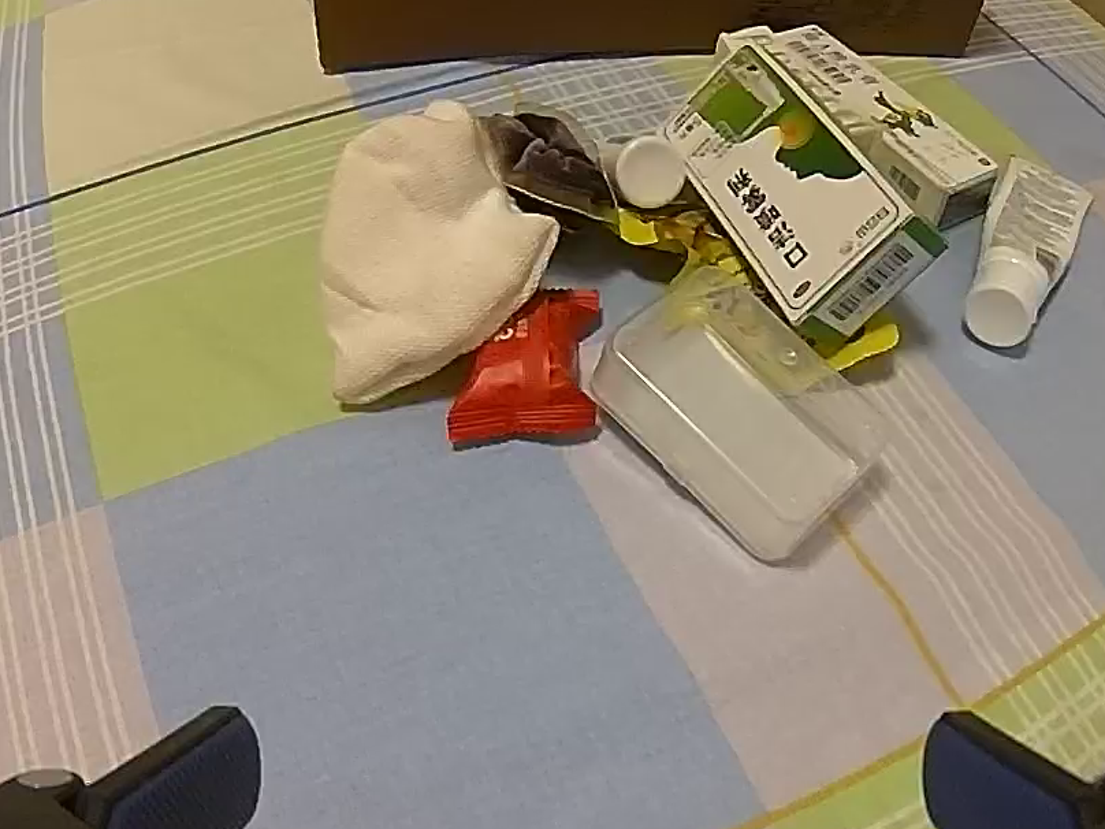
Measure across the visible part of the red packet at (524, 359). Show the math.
Real size ≈ 4.6 cm
Edge pixels: (524, 304), (524, 439)
Size in the image = 439 − 304 = 135 px
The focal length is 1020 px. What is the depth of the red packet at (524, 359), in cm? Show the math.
Distance = focal length × real size ÷ size in the image = 1020 × 4.6 ÷ 135 = 34.8 cm
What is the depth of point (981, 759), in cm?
12.1
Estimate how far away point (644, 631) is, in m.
0.302
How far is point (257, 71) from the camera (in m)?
0.449
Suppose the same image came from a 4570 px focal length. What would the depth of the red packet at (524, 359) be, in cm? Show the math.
Distance = focal length × real size ÷ size in the image = 4570 × 4.6 ÷ 135 = 155.7 cm
